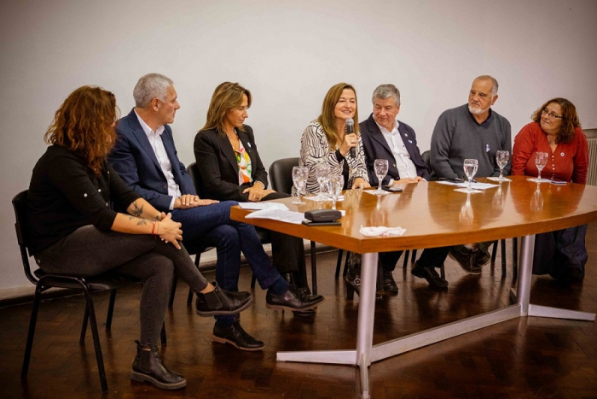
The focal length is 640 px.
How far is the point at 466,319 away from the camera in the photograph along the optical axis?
364 centimetres

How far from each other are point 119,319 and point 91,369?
70 centimetres

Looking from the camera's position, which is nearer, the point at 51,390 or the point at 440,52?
the point at 51,390

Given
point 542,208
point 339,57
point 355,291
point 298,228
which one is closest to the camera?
point 298,228

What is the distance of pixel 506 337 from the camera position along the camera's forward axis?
142 inches

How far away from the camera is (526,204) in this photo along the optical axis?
344cm

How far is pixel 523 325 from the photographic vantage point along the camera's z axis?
3816mm

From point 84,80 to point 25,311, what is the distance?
1498 mm

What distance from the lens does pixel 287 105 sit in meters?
5.25

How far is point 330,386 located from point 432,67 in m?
4.16

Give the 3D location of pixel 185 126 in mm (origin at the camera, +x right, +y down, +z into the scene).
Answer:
(-832, -534, 4699)

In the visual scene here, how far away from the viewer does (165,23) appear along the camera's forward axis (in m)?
4.46

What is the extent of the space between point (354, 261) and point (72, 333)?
1.76 metres

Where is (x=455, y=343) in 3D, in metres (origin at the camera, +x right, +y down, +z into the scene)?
(0.86, 0.79, 3.49)

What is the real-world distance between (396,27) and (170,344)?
12.5ft

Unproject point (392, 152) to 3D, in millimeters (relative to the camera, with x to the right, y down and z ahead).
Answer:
(694, -345, 4699)

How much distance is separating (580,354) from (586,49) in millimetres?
5522

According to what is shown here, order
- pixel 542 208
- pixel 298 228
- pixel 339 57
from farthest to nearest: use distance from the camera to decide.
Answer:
pixel 339 57, pixel 542 208, pixel 298 228

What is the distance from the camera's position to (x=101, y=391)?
2854 millimetres

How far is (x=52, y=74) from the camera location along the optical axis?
400 cm

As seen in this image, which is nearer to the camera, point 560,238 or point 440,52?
point 560,238

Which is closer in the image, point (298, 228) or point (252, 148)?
point (298, 228)

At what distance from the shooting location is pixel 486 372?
3.15m
